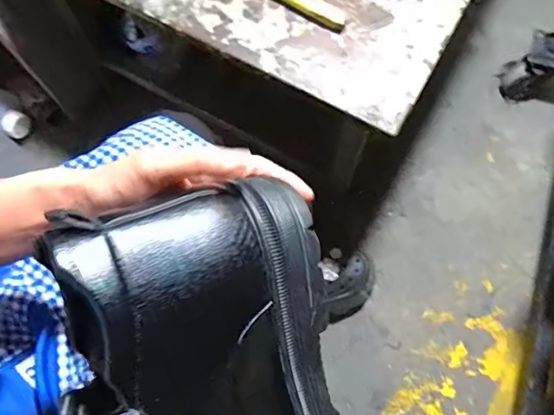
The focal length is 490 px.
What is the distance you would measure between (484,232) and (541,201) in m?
0.125

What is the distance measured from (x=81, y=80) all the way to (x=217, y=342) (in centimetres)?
72.8

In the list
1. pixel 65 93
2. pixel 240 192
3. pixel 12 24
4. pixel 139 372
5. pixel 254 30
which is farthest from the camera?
pixel 65 93

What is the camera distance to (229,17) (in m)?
0.554

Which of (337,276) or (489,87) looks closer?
(337,276)

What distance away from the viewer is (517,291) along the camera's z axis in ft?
2.751

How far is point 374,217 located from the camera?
893 millimetres

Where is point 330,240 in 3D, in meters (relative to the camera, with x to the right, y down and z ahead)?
(0.101, 0.063, 0.903)

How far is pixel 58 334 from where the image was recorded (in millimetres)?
387

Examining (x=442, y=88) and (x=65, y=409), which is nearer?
(x=65, y=409)

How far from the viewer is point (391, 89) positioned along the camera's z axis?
522 millimetres

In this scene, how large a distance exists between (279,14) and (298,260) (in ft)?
1.173

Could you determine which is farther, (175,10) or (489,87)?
(489,87)

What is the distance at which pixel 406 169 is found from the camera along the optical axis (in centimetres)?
90.4

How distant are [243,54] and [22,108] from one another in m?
0.553

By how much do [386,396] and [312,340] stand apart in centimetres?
58.2

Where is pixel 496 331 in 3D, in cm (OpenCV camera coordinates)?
(37.8, 21.4, 81.5)

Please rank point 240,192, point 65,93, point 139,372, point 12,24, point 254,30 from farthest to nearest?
point 65,93 > point 12,24 > point 254,30 > point 240,192 > point 139,372

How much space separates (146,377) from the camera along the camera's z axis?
0.834 ft

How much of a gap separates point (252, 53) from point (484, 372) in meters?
0.638

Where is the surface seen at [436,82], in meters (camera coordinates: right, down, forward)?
(0.308, -0.237, 0.948)

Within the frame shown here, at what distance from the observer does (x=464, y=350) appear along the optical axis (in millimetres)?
813

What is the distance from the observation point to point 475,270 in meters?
0.849
